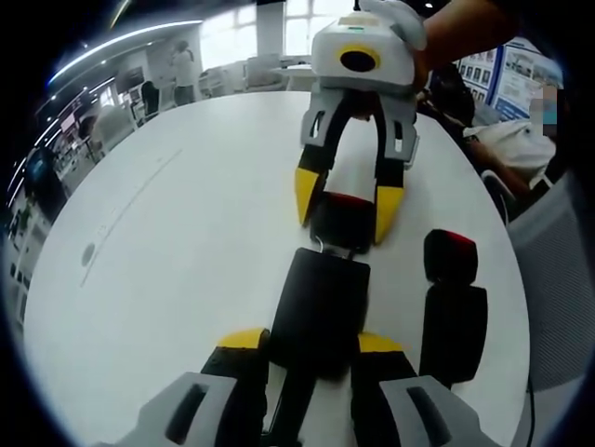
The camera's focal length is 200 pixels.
Operator: ok so pixel (206, 165) and pixel (324, 246), which one is further away from the camera in this shot
Robot: pixel (206, 165)
Operator: depth of pixel (400, 323)
Measure in cm. Leave out the unit.
Robot: 12.8
Operator: Please identify which of pixel (285, 126) and pixel (327, 170) is nearest the camera.
Robot: pixel (327, 170)
Operator: At what distance from the camera does pixel (171, 378) appear, in cm? Leave out the unit.
Robot: 9.5
Operator: Under 12 cm from the camera, pixel (231, 262)? (yes/no)
Robot: no
Operator: how far is pixel (231, 262) from pixel (206, 165) in real life
Measure in cm. Leave out the unit.
Robot: 17.9
